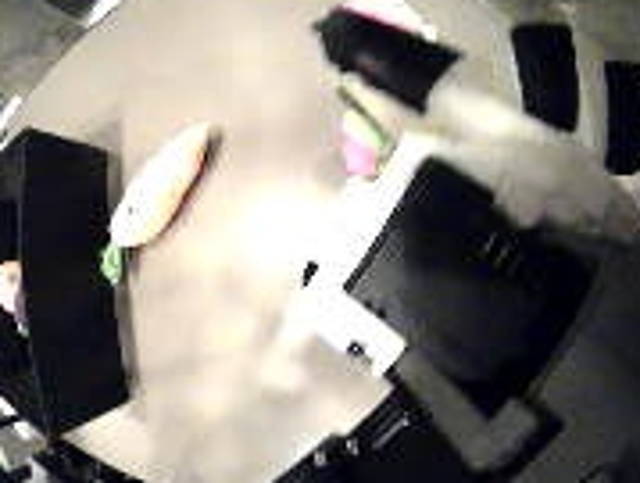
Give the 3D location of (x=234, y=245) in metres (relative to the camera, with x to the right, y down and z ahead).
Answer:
(-0.089, 0.003, 0.272)

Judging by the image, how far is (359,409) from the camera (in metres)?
0.236

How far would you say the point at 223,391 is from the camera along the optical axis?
265 mm

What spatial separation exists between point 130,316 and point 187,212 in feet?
0.564

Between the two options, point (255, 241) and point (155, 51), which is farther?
point (155, 51)

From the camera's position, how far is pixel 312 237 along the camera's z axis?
0.841ft

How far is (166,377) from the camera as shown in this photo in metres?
0.281

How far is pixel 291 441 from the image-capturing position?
246 millimetres

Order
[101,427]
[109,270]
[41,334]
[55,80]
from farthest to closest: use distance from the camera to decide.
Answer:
[55,80] → [101,427] → [109,270] → [41,334]

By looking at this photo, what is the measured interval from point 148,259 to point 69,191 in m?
0.143

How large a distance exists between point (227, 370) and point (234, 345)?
0.107 ft

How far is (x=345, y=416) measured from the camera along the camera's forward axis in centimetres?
23.8

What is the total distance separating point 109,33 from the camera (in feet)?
1.147

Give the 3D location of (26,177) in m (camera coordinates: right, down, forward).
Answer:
(-0.322, -0.081, 0.184)

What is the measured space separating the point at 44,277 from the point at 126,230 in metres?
0.119

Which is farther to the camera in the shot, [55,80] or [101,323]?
[55,80]

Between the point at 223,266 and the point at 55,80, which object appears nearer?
the point at 223,266

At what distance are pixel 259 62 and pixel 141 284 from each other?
31.6cm

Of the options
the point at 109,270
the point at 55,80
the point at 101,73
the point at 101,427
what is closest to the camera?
the point at 109,270

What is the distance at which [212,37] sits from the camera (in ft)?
0.964

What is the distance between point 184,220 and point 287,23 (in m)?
0.273

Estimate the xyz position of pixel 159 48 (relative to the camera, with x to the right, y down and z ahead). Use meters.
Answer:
(-0.230, -0.309, 0.314)

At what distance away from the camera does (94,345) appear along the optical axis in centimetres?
25.5
